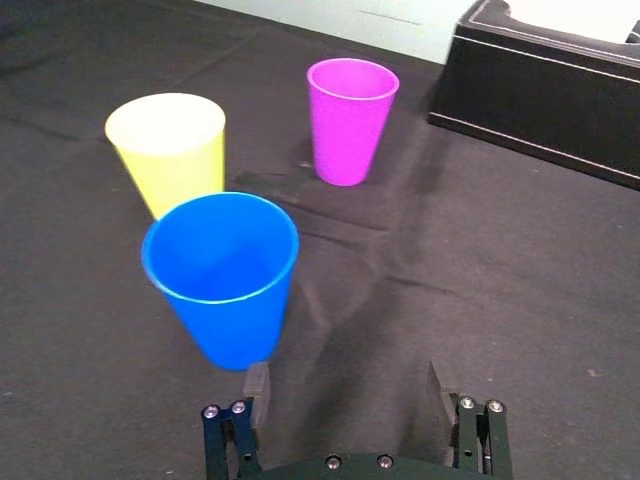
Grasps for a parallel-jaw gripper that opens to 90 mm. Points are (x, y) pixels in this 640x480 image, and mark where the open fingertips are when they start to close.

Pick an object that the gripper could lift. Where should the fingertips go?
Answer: [[293, 109], [406, 122]]

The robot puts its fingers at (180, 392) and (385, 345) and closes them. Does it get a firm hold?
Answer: No

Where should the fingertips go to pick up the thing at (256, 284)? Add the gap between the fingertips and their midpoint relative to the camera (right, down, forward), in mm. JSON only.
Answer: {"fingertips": [[134, 300], [317, 263]], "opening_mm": 86, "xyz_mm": [-44, 17, 186]}

